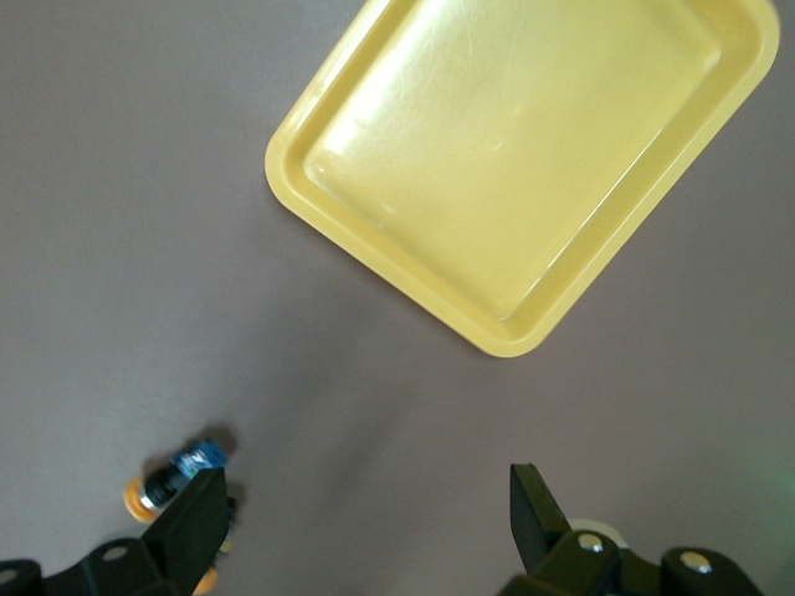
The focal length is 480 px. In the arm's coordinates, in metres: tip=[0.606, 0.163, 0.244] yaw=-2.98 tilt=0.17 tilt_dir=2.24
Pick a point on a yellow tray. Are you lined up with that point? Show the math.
Yellow tray: pixel (481, 148)
Spot straight below the gripper: (359, 294)
Gap right in the picture ≈ 0.100 m
Gap up in the picture ≈ 0.116 m
Picture right, in the arm's axes = (cos(yaw), sin(yaw)) = (cos(-2.98), sin(-2.98)) = (-0.987, -0.161)
Picture up, in the arm's axes = (-sin(yaw), cos(yaw)) = (0.161, -0.987)
Move = gap right × picture right + gap up × picture up = 0.100 × (-0.987, -0.161) + 0.116 × (0.161, -0.987) = (-0.080, -0.131) m
New position = tip + move = (0.606, 0.163) + (-0.080, -0.131) = (0.526, 0.032) m
Length of the move = √((-0.080)² + (-0.131)²) = 0.153 m
Lined up (within 0.02 m)? 0.153 ≥ 0.02, so no
